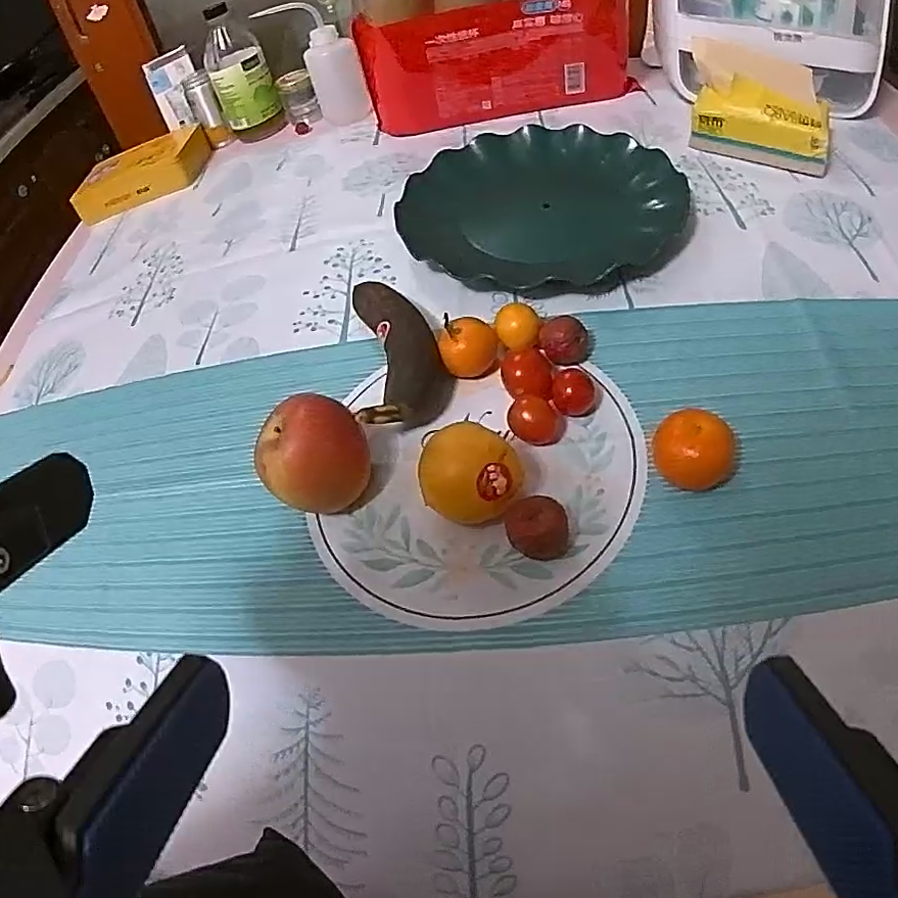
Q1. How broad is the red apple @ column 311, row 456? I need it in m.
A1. 0.067 m.

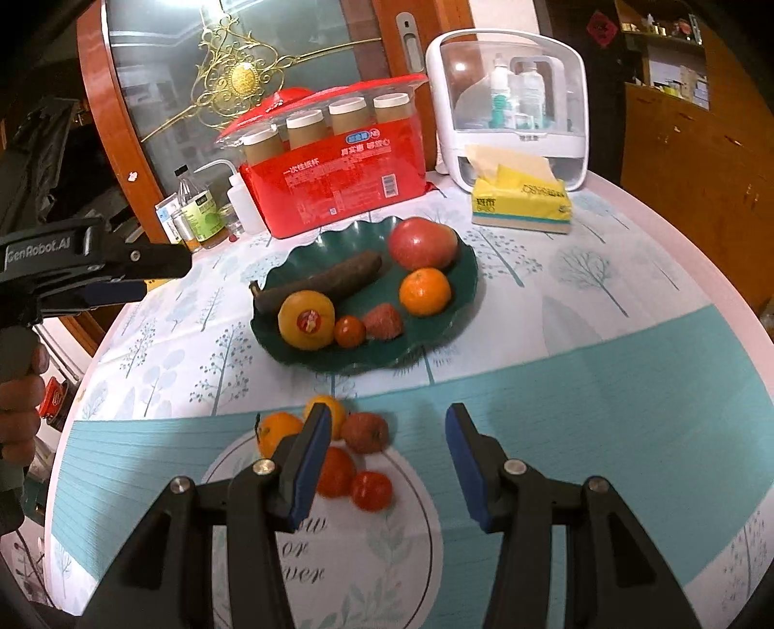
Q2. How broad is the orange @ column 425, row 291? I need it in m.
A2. 0.045 m.

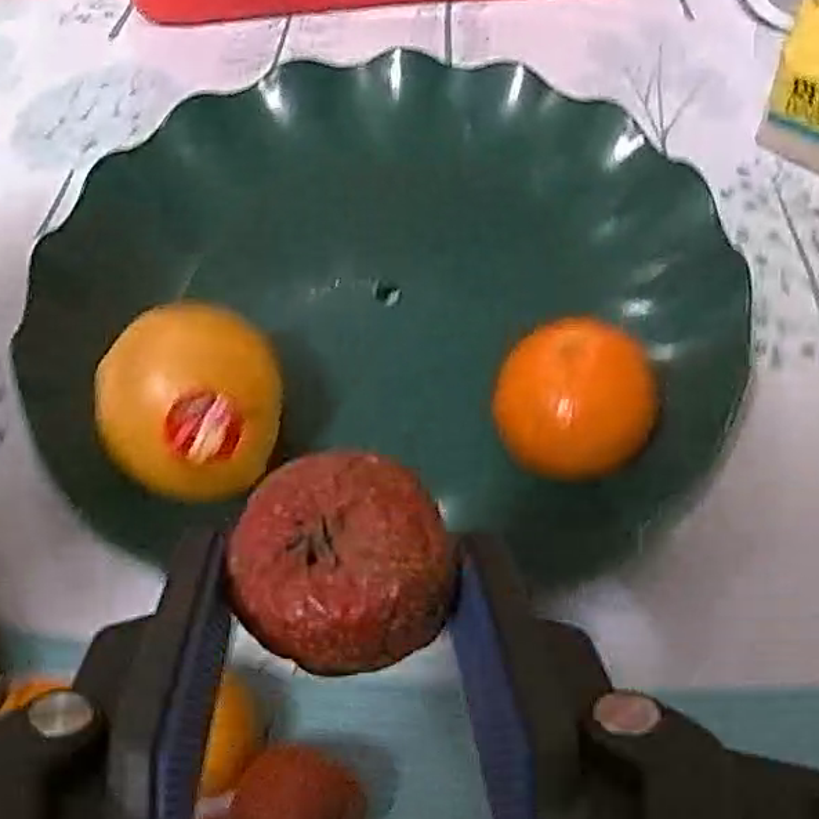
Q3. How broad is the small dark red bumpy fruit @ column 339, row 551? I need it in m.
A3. 0.029 m.

